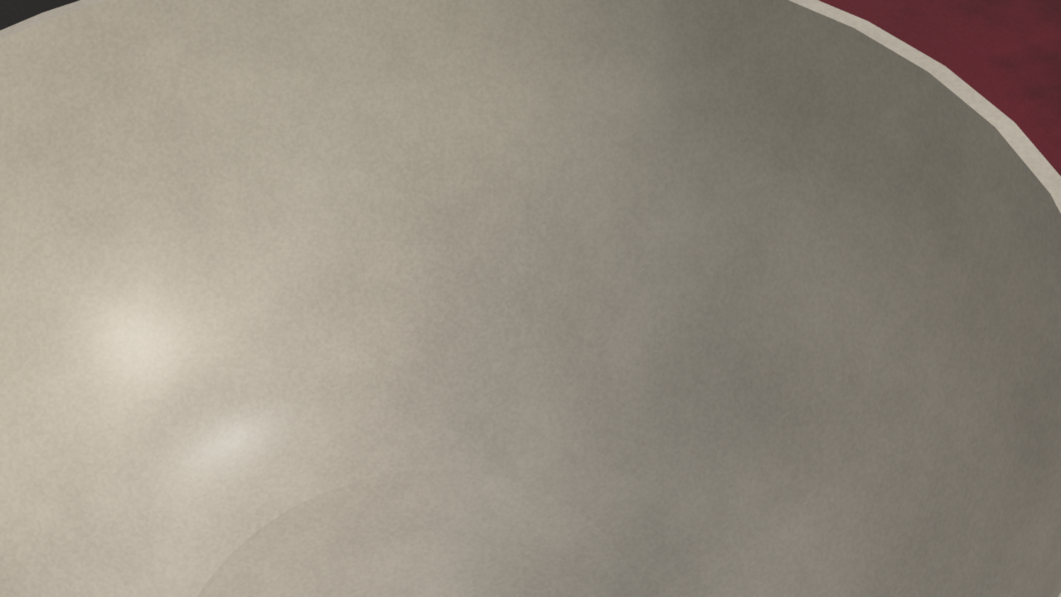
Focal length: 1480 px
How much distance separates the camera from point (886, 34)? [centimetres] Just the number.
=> 22.3
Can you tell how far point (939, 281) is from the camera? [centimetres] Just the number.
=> 21.9
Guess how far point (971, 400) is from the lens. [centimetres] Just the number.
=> 20.8
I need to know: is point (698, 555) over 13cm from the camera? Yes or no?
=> Yes.
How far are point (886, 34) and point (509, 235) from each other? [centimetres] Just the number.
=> 8.1
